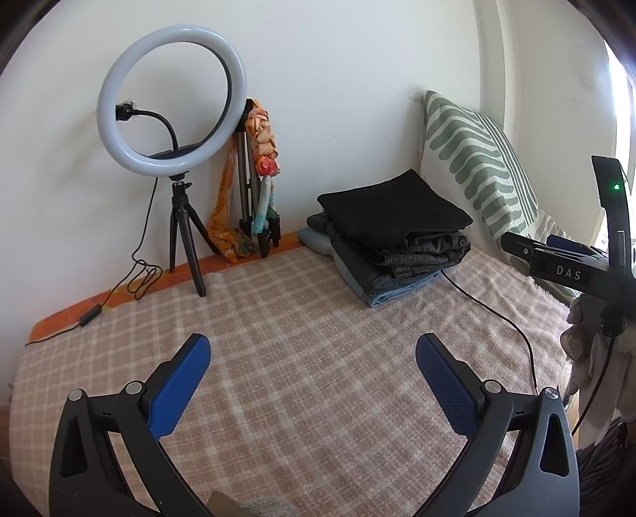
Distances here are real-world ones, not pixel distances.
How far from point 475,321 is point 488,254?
0.282 metres

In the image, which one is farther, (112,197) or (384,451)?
(112,197)

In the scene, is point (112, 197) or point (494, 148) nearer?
point (112, 197)

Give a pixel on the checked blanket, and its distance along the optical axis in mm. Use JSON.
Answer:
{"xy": [286, 350], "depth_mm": 321}

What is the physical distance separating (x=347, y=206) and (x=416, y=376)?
0.342m

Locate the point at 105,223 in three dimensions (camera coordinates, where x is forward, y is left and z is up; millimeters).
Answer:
(366, 429, 82)

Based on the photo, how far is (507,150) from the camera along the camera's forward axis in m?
0.687

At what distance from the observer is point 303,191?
59.1cm

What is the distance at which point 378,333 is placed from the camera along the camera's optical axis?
1.133 ft

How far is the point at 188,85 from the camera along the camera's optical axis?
32.7 cm

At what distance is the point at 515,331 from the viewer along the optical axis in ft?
1.033

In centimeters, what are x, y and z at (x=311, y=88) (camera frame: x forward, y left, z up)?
(45.8, 0.5, 39.8)

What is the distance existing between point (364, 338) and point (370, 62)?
658mm

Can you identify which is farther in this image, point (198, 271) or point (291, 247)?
point (291, 247)

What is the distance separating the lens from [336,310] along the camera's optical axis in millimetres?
386

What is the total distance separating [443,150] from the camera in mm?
601

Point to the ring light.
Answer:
(171,97)

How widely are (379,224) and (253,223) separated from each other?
242mm

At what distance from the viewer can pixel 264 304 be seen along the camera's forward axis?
398mm
